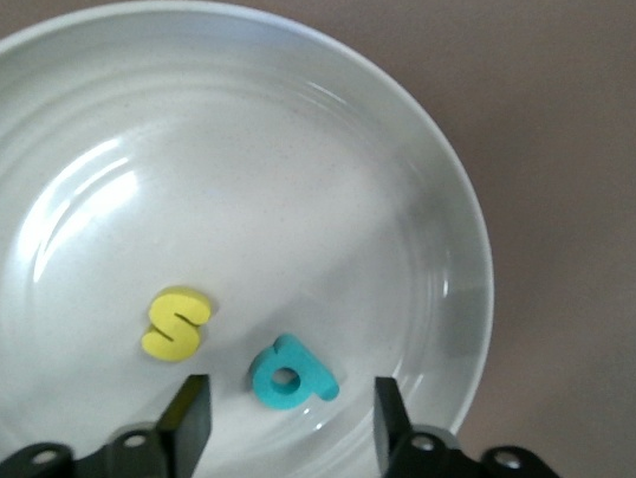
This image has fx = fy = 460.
nearer the camera? the spot at pixel (154,6) or the spot at pixel (167,210) -> the spot at pixel (154,6)
is the spot at pixel (225,286) behind the spot at pixel (312,36) depth-wise
(Y/N) -> Y
I want to know how far the spot at pixel (4,450) is from the camera. Round it. Don't use digits. -> sixteen centimetres
Depth of the spot at pixel (517,38) from the viewer? Round it. Don't use digits. -> seventeen centimetres
Tell me the distance from the viewpoint to the spot at pixel (212,254). Round it. Don't use digits. -> sixteen centimetres
How far is it from the spot at pixel (4,450) over to the spot at pixel (212,254)? Round it. Don't use digits. -> ten centimetres
